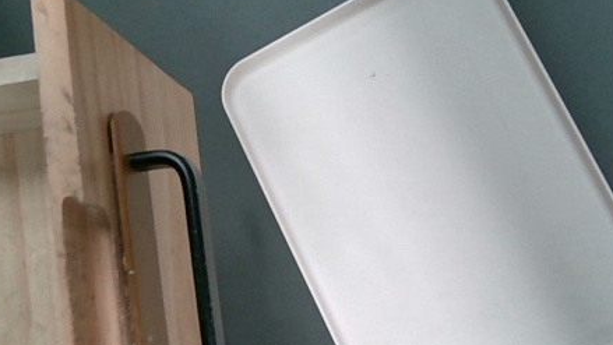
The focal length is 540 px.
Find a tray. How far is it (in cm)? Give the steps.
Position in the image: (476, 268)
Edge pixels: (301, 268), (577, 130)
Apparent span = sqrt((577 - 301)^2 + (268 - 130)^2) = 309 px
Physical span ≈ 27.5 cm
Depth = focal length * physical span / apparent span = 540 * 27.5 / 309 = 48.1 cm
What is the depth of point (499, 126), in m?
0.482
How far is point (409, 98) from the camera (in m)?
0.495
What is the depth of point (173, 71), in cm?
53.0
